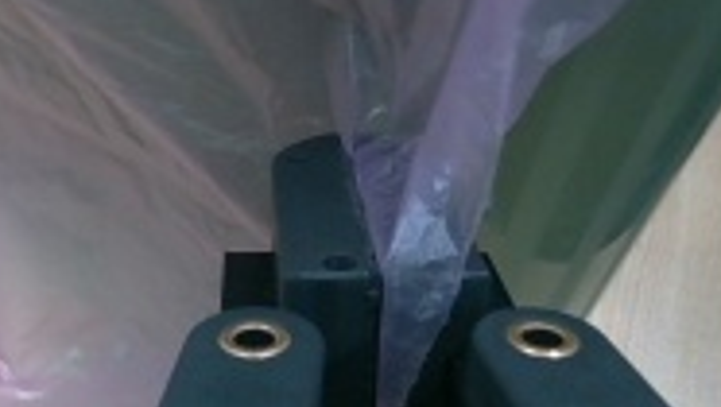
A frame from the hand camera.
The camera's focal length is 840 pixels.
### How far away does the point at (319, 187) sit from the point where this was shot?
10.4 cm.

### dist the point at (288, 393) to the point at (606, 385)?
2.6 cm.

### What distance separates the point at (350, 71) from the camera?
12.9 cm.

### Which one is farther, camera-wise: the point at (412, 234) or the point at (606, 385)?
The point at (412, 234).

